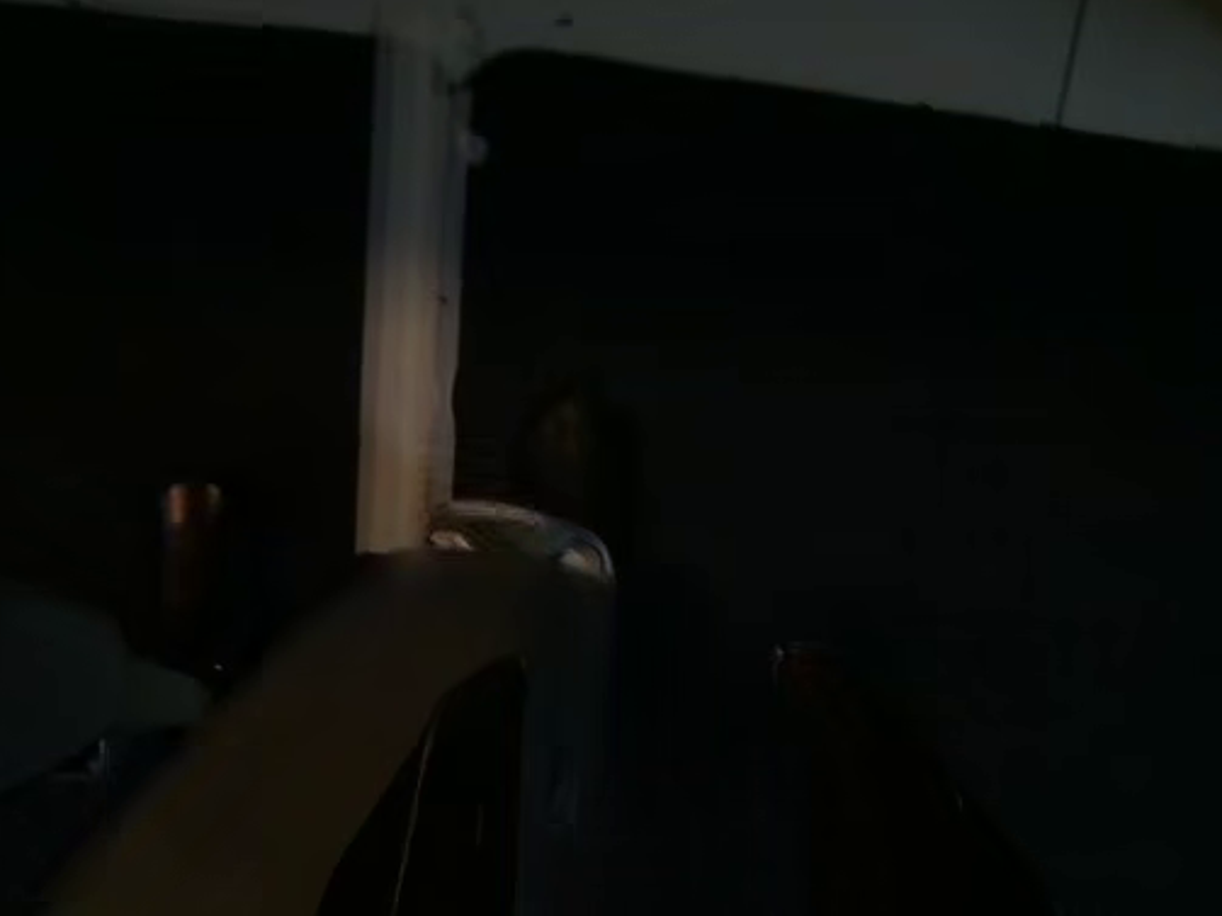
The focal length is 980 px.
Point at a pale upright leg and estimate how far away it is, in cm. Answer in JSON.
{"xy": [406, 283], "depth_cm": 61.9}
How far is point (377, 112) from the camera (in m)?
0.603
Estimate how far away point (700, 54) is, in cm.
59.2
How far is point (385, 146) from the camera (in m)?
0.606
